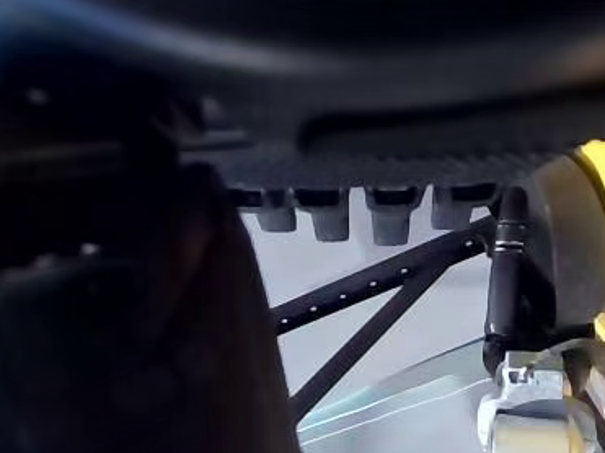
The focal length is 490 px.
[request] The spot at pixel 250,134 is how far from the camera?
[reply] Roughly 5.6 centimetres.
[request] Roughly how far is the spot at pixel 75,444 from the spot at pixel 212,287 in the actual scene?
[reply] Close to 1.9 centimetres.
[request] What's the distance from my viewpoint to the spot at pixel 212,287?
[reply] The spot at pixel 212,287 sits about 4.9 centimetres away.
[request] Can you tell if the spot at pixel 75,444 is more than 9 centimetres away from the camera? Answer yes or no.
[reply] no
